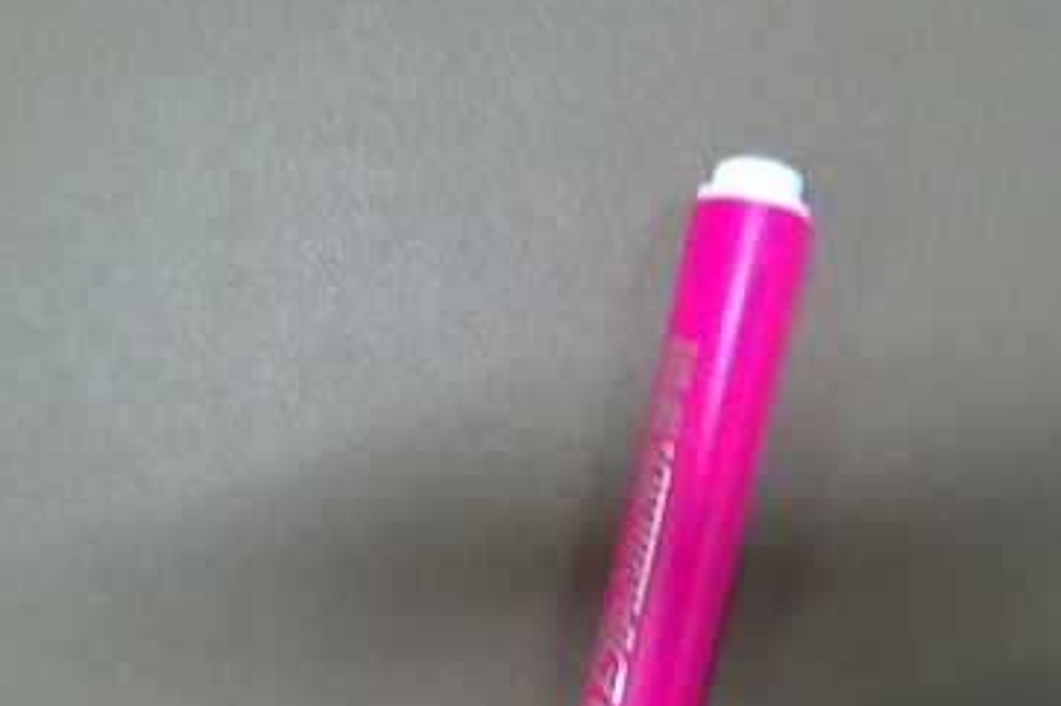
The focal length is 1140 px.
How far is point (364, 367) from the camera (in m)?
0.150
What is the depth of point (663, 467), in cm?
13.6
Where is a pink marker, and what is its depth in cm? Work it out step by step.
Position in the image: (742, 256)
Edges: (599, 637), (707, 661)
Size in the image = √((707 − 599)² + (661 − 637)²) = 111 px
Actual size ≈ 1.4 cm
Distance = focal length × actual size ÷ size in the image = 1140 × 1.4 ÷ 111 = 14.4 cm
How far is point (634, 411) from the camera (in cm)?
15.1
